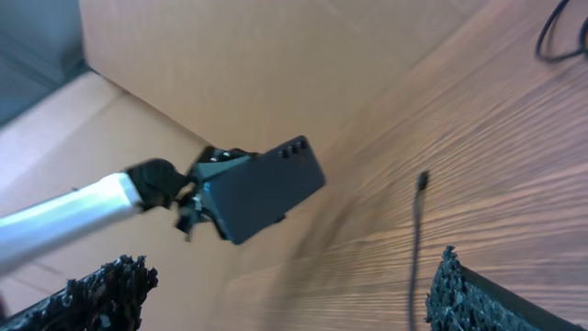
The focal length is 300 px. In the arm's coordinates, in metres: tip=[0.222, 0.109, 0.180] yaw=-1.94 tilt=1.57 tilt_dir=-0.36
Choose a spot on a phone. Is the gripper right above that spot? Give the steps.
Phone: pixel (262, 188)
Spot straight below the gripper: below the image
Gap right in the image ≈ -0.101 m
Gap up in the image ≈ 0.228 m
Image right, in the arm's axes = (cos(yaw), sin(yaw)) = (cos(-1.94), sin(-1.94)) = (-0.361, -0.933)
Image up, in the arm's axes = (-sin(yaw), cos(yaw)) = (0.933, -0.361)
Move = gap right · image right + gap up · image up = -0.101 · (-0.361, -0.933) + 0.228 · (0.933, -0.361) = (0.249, 0.012) m
New position = tip + move = (0.222, 0.109) + (0.249, 0.012) = (0.471, 0.121) m
Distance to move = √(0.249² + 0.012²) = 0.249 m
Lined up (within 0.02 m)? 0.249 ≥ 0.02, so no
